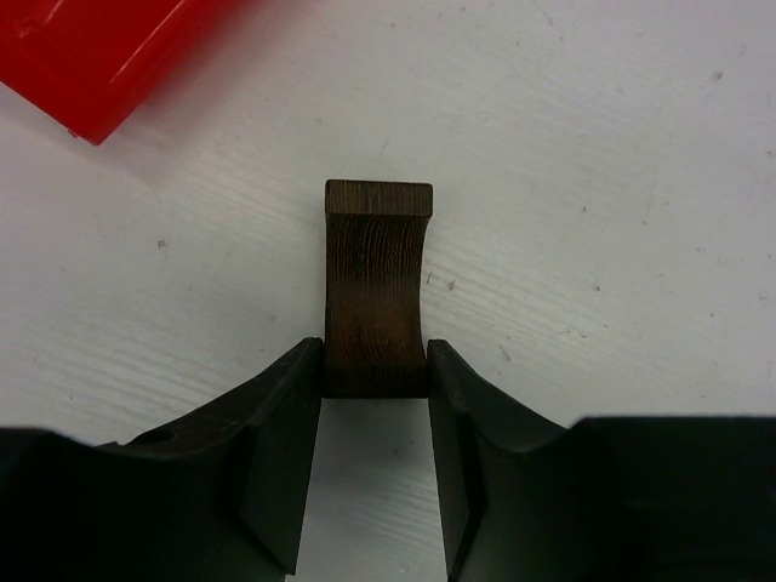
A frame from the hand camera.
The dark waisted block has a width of 2.9 cm.
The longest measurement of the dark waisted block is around 6.2 cm.
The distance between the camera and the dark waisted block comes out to 14.2 cm.
